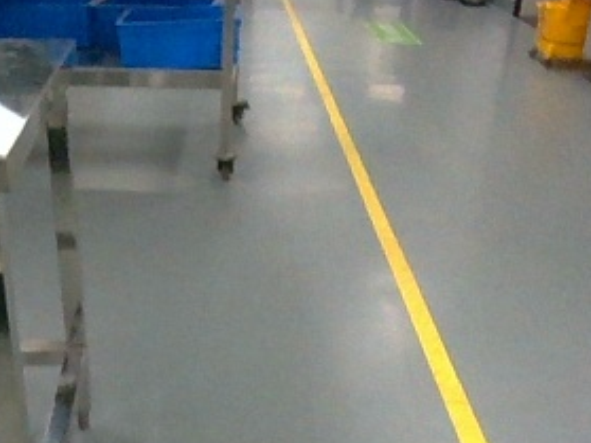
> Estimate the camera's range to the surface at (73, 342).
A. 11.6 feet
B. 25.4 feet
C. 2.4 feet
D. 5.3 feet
D
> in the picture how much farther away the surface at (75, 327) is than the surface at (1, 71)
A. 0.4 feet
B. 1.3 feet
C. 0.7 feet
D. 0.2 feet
B
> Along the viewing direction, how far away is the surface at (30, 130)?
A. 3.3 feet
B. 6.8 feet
A
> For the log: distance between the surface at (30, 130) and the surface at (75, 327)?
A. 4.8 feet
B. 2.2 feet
B
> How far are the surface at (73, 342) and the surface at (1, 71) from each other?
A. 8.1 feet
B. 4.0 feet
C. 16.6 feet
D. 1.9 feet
D
